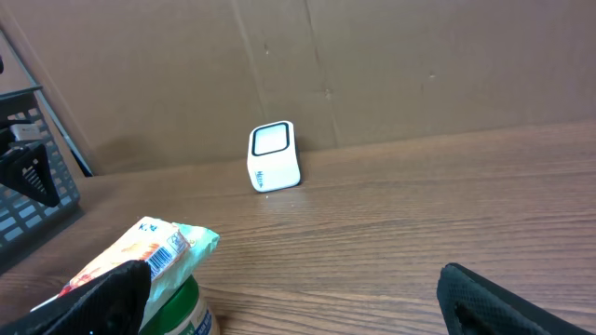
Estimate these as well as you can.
[request] how far to the small white boxy scanner from the fingertips
[reply] ~44.0 centimetres
